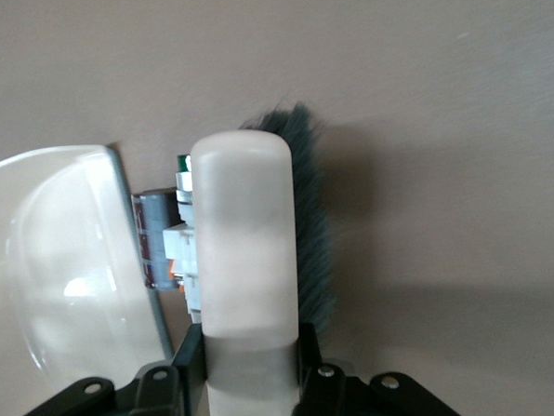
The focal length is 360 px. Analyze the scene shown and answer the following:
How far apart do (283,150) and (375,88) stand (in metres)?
0.05

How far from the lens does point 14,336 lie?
0.940ft

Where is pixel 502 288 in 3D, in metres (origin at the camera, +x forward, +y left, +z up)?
(0.140, -0.089, -0.031)

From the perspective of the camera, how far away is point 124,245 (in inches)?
8.55

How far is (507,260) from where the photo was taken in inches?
5.41

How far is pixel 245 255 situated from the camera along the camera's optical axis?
5.37 inches

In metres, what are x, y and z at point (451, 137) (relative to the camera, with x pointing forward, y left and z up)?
(0.138, -0.067, 0.027)

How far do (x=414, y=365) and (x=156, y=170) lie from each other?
16.7 cm

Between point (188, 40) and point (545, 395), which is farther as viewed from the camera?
point (188, 40)

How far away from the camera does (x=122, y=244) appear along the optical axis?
218 mm

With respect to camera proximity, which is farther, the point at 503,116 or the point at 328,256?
the point at 328,256

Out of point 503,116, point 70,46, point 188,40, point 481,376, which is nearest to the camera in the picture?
point 503,116

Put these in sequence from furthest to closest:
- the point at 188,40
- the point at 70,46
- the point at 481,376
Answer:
the point at 70,46 > the point at 188,40 > the point at 481,376

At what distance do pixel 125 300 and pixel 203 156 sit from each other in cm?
13.8

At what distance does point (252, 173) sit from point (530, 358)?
13.1cm

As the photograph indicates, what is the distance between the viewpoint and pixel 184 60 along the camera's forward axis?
183 mm

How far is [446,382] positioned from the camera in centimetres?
15.7

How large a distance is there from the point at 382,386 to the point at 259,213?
0.230 ft

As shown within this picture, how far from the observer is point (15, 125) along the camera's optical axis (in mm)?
256

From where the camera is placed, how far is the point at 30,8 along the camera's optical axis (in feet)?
0.74

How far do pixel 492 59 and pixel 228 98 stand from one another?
0.11 meters

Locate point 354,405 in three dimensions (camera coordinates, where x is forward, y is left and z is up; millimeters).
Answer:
(106, -23, -59)
